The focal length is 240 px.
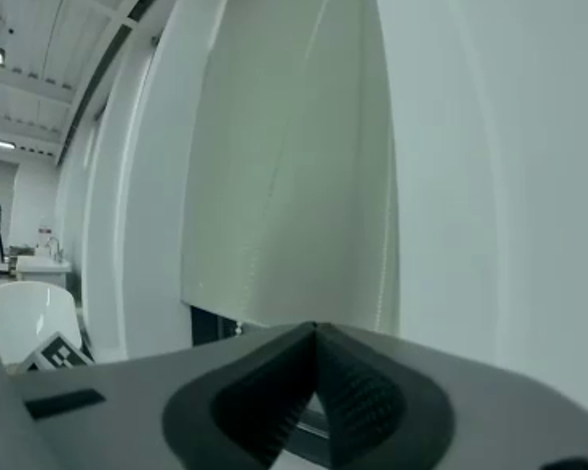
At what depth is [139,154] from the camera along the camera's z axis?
678 millimetres

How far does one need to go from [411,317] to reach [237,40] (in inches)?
41.25

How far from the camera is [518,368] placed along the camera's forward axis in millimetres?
146

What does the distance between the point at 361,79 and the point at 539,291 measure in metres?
0.555

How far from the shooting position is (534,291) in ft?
0.468

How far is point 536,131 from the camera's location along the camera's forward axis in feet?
0.449

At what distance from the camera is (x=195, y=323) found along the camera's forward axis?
856 mm

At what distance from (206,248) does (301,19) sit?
79.8 centimetres

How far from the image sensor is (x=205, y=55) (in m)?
0.826

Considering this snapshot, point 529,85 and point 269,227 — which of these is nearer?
point 529,85

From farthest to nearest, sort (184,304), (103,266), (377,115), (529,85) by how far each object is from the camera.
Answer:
1. (103,266)
2. (184,304)
3. (377,115)
4. (529,85)

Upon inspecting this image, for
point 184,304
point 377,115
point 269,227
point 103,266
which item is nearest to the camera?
point 377,115

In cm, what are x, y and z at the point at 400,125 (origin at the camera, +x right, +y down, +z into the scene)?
(10.7, -11.0, 21.3)

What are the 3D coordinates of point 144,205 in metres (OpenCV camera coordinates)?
(-0.474, -0.084, 0.706)

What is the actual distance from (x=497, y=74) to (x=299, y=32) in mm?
678

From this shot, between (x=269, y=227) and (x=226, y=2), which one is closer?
(x=269, y=227)

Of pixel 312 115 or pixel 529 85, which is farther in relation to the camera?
pixel 312 115

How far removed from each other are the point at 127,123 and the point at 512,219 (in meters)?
1.868

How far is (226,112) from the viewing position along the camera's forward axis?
0.743m

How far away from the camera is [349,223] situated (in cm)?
51.0

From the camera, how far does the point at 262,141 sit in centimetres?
64.6

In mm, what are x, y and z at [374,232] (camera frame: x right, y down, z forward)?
(166, -3, 479)

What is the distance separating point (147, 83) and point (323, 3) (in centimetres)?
65.3
